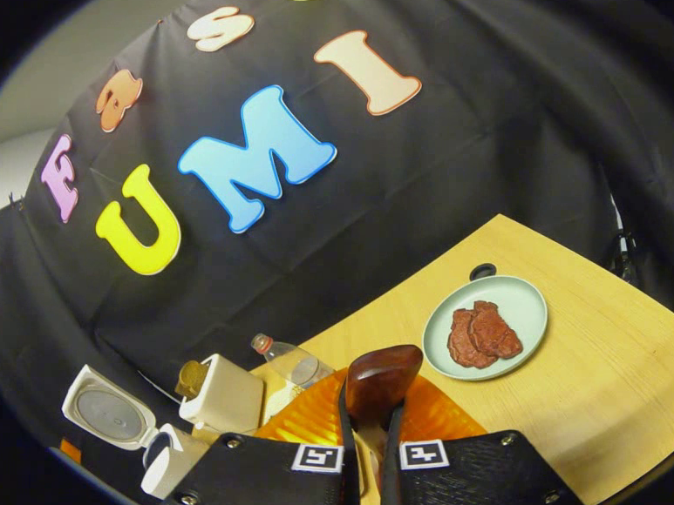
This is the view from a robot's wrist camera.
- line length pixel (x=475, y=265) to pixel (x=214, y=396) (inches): 24
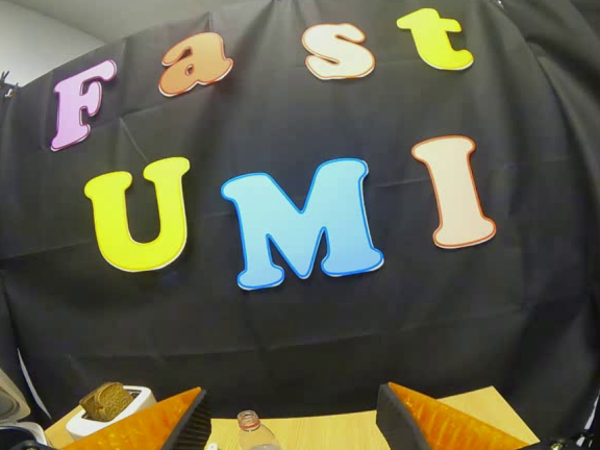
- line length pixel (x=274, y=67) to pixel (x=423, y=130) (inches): 17
